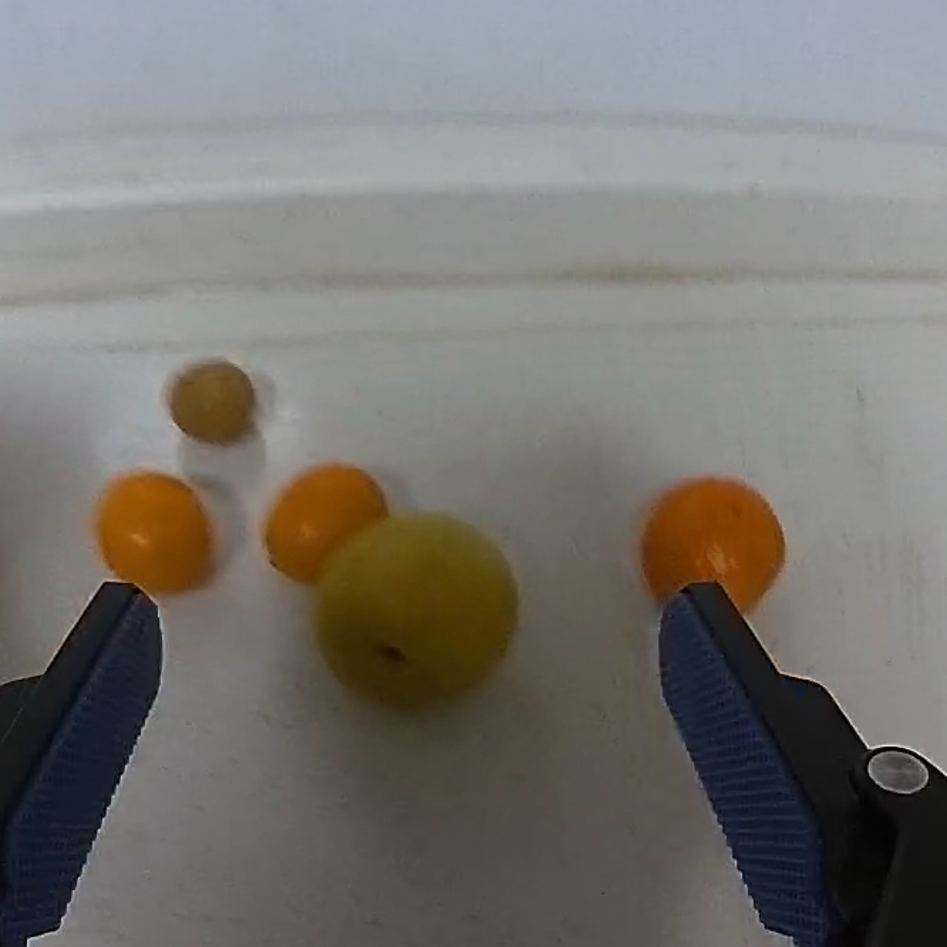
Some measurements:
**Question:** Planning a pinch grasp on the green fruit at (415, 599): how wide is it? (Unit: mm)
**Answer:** About 46 mm.

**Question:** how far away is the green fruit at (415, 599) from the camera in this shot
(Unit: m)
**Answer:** About 0.185 m.

